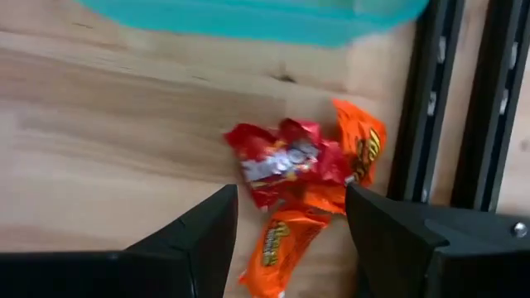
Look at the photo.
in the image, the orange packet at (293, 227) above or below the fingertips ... below
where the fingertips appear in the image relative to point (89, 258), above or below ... above
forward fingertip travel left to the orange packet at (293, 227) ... 0.056 m
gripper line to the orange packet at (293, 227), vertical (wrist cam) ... down 0.058 m
